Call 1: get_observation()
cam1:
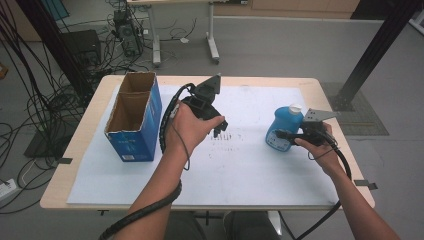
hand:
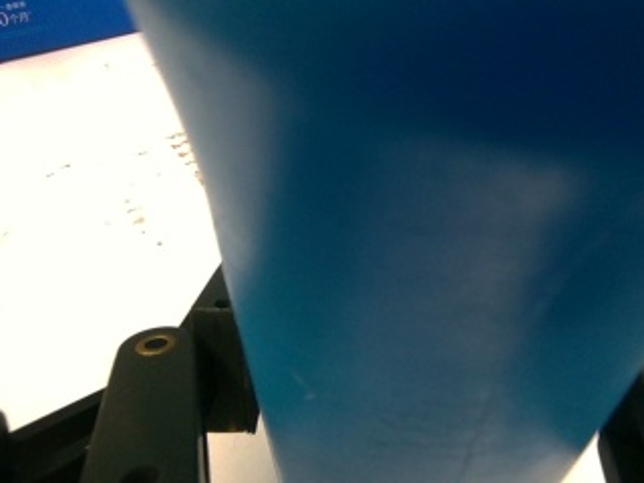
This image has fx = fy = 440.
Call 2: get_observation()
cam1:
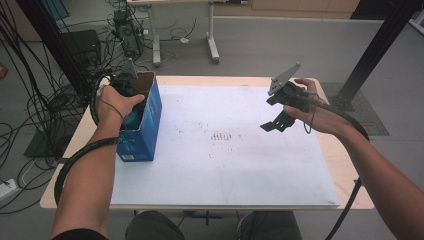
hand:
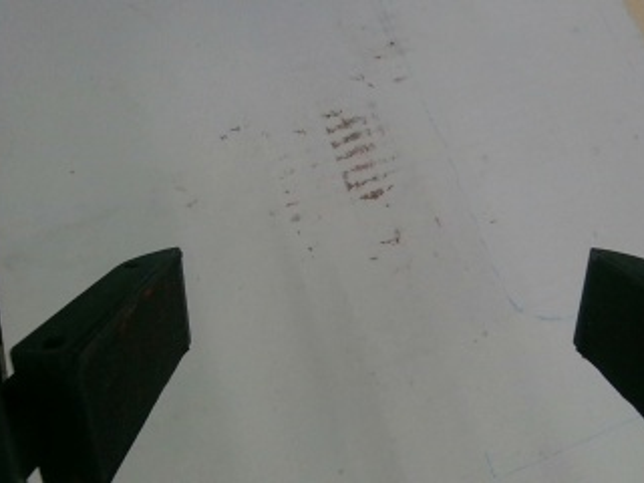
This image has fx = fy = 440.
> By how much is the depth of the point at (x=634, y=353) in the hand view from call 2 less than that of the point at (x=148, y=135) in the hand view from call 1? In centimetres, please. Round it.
22 cm
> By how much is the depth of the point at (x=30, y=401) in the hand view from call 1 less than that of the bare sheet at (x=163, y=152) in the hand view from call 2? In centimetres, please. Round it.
13 cm
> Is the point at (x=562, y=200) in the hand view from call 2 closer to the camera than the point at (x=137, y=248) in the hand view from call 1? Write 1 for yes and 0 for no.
0
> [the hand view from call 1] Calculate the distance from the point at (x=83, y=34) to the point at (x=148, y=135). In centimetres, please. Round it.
18 cm
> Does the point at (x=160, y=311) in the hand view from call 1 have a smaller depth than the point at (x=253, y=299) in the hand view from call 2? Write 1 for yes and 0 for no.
1
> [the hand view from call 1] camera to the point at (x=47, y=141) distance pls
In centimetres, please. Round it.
29 cm
